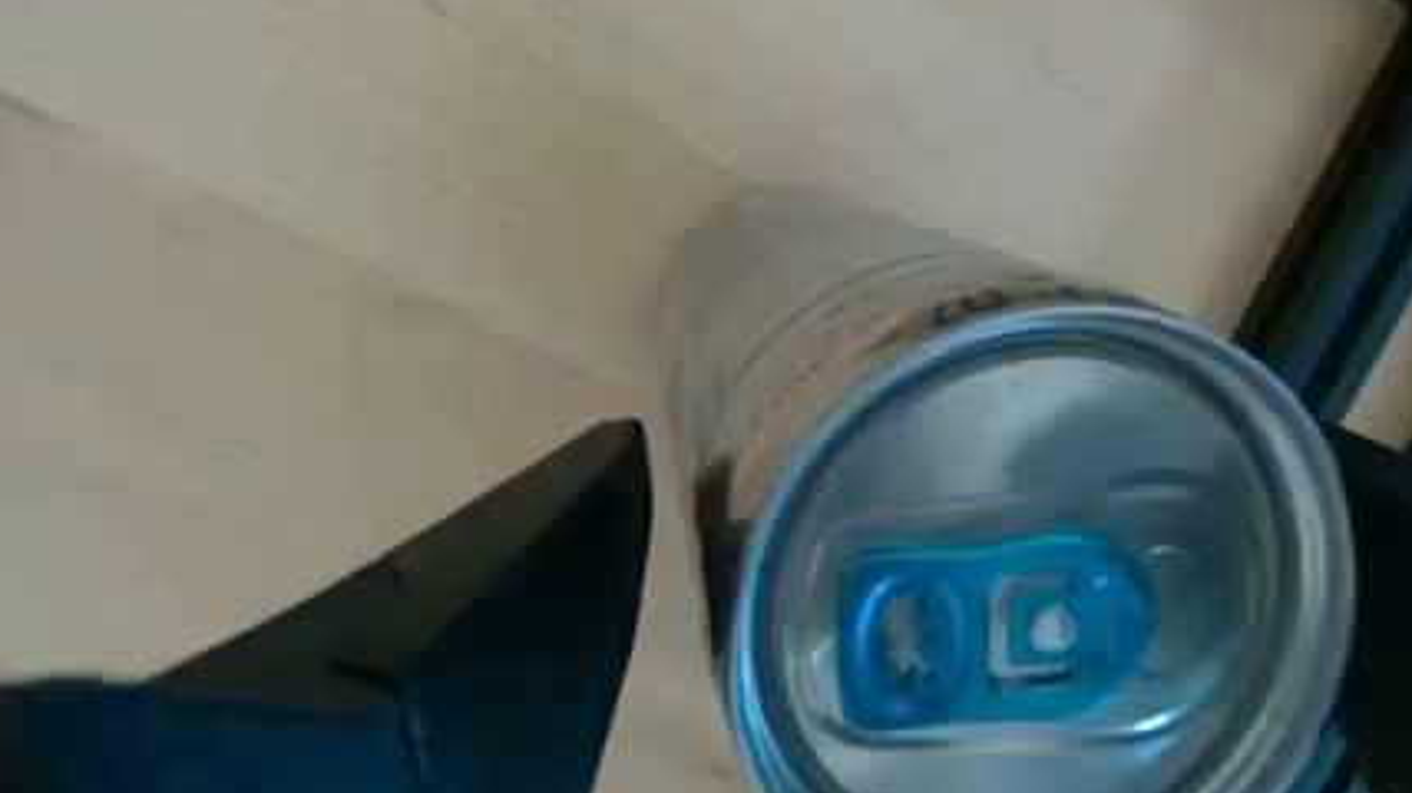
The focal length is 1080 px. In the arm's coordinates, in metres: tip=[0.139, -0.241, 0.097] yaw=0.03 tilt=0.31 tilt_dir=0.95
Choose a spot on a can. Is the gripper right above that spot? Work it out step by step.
Can: pixel (1026, 609)
Spot straight below the gripper: (945, 473)
Error right in the picture: about 0.000 m
Error up in the picture: about -0.005 m
Picture right, in the arm's axes = (cos(yaw), sin(yaw)) = (cos(0.03), sin(0.03)) = (1.000, 0.030)
Picture up, in the arm's axes = (-sin(yaw), cos(yaw)) = (-0.030, 1.000)
Move = error right * picture right + error up * picture up = 0.000 * (1.000, 0.030) + (-0.005) * (-0.030, 1.000) = (0.000, -0.005) m
New position = tip + move = (0.139, -0.241) + (0.000, -0.005) = (0.139, -0.246) m
Distance to move = sqrt(0.000^2 + (-0.005)^2) = 0.005 m
Lined up (within 0.02 m)? 0.005 < 0.02, so yes
